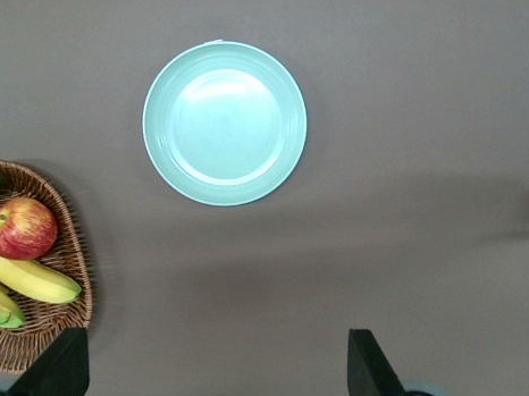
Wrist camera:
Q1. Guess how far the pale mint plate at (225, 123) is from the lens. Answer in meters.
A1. About 0.547 meters

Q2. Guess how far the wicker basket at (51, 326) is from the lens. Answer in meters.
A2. About 0.580 meters

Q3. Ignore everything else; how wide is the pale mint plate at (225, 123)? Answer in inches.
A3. About 7.8 inches

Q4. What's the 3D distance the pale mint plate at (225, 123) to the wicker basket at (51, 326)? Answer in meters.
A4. About 0.354 meters

